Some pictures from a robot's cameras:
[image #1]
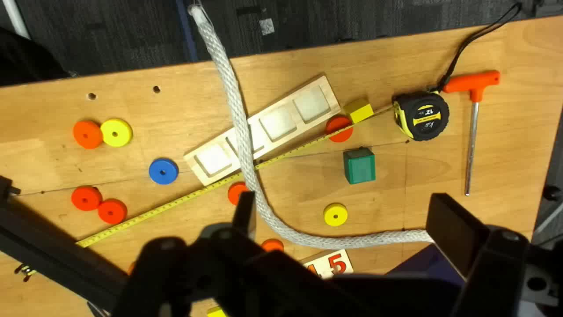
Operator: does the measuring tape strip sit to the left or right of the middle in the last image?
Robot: left
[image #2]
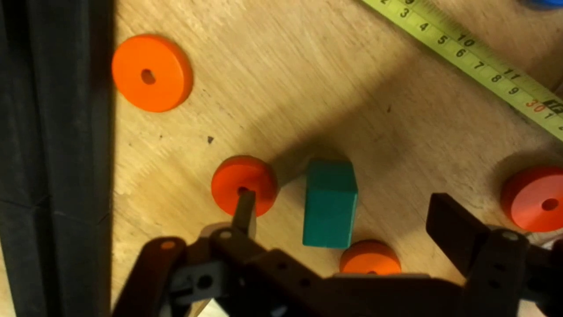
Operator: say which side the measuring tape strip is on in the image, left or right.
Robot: right
